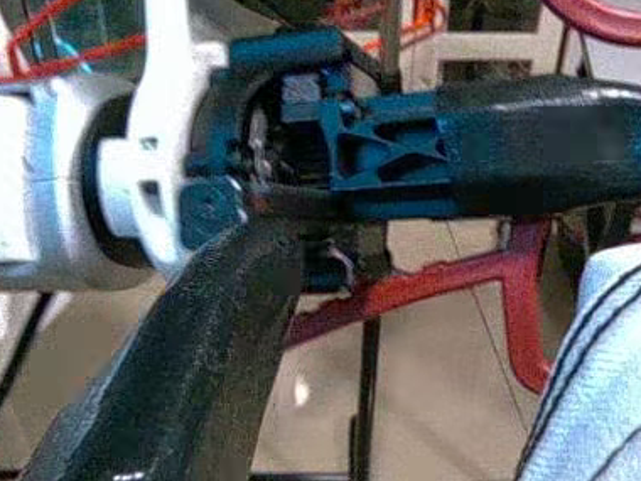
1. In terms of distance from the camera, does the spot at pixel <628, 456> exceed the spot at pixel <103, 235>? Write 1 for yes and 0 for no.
0
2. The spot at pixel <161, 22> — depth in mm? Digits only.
154
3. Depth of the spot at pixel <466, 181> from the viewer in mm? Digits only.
134
